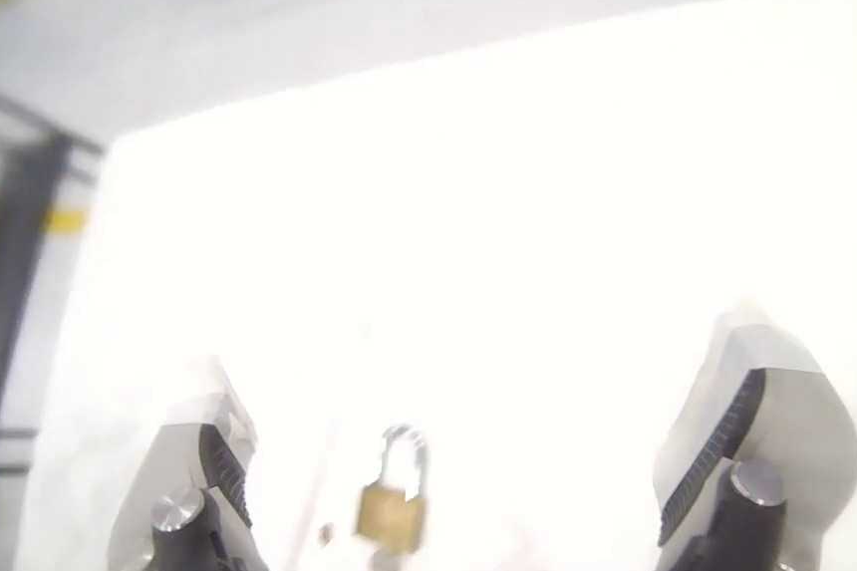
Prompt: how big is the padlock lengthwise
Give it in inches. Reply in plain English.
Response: Approximately 3.1 inches.

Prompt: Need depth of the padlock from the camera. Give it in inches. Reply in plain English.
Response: It's about 12.1 inches away.

